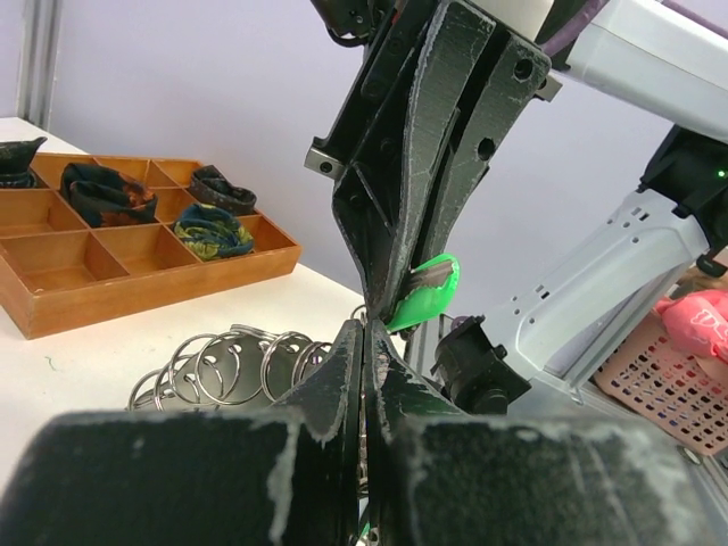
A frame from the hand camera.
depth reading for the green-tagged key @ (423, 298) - 14.5 centimeters
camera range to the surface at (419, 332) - 69.0 centimeters
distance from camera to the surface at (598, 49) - 26.7 centimeters
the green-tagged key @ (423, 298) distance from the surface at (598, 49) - 22.5 centimeters
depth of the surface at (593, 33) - 25.9 centimeters
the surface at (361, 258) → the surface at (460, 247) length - 56.0 centimeters
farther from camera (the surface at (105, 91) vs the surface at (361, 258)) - the surface at (105, 91)
